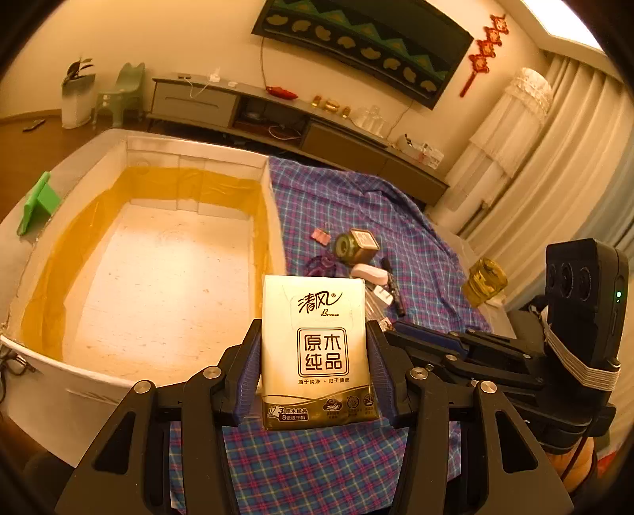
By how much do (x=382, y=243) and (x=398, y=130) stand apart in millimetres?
1567

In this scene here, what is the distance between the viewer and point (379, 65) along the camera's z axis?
1148mm

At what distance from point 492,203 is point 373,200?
1599 mm

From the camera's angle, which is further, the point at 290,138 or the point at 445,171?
the point at 445,171

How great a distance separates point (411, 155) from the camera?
158.4 cm

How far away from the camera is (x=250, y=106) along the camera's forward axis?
4.303ft

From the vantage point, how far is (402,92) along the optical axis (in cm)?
127.5

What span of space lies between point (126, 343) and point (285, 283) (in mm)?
193

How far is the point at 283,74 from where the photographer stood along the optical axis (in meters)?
1.324

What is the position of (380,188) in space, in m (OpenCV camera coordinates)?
(0.177, -0.196, 0.614)

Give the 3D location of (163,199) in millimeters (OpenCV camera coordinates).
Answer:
(-221, -92, 303)

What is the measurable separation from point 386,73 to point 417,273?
1.466 metres

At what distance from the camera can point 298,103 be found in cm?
133.0

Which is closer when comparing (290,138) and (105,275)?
(105,275)

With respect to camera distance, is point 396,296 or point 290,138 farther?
point 290,138

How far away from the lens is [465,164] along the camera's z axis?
58.71 inches

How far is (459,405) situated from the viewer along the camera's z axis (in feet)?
0.197

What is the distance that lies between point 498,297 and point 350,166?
1273mm

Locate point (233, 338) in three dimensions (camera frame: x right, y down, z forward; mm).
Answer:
(-82, 79, 234)

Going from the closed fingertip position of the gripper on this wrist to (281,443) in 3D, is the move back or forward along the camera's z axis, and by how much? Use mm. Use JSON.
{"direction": "forward", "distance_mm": 54}

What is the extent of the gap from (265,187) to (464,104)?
1964mm

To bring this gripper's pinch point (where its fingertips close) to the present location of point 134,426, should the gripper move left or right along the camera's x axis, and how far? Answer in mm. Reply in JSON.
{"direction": "left", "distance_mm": 52}

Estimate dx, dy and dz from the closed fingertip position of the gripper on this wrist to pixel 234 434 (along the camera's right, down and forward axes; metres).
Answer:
(-0.072, 0.121, 0.043)

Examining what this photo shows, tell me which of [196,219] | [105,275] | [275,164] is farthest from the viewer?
[275,164]

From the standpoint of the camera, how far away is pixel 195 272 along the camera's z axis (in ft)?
0.878

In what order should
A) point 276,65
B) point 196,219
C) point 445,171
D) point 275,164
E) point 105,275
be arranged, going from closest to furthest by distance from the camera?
1. point 105,275
2. point 196,219
3. point 275,164
4. point 276,65
5. point 445,171

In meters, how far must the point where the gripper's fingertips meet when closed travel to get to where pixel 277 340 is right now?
0.032
